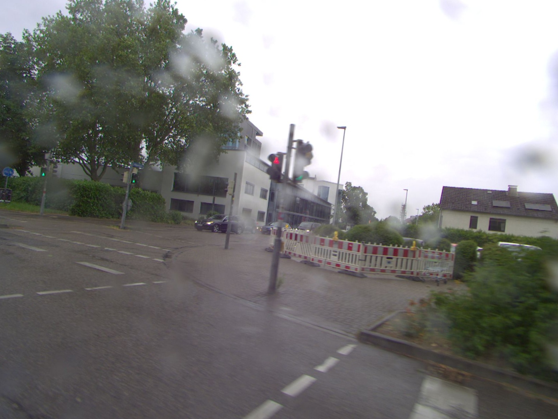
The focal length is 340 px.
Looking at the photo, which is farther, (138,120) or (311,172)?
(138,120)

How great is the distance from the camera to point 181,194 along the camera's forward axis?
46.0 metres

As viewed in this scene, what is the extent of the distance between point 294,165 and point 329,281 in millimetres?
3843

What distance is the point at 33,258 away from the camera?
783 cm

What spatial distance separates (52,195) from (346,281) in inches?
975

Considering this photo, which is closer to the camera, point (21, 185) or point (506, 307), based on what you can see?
point (506, 307)

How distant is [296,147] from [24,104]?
37.5m

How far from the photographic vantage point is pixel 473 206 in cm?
4809

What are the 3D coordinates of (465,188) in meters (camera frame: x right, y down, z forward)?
(29.38, -3.14, 53.60)

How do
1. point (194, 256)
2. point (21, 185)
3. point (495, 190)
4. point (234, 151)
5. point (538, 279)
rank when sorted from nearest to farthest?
point (538, 279), point (194, 256), point (21, 185), point (234, 151), point (495, 190)

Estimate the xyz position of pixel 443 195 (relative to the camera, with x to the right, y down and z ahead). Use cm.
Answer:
(2530, -210, 5231)

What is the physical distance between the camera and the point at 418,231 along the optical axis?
2938cm

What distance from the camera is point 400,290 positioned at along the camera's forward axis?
9.20 meters

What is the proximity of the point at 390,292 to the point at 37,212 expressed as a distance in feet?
77.6

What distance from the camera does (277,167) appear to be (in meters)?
7.24

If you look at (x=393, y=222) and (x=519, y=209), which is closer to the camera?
(x=393, y=222)

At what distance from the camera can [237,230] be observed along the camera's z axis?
93.5 ft

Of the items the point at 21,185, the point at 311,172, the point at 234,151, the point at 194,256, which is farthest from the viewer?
the point at 234,151

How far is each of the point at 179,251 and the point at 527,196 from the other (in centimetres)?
5362

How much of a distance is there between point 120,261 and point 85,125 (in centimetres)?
2147

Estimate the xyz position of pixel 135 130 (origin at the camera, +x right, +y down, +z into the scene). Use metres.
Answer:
(-12.29, -6.48, 30.01)

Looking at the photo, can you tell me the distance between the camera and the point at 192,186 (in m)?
55.3

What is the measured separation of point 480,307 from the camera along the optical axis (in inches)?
186
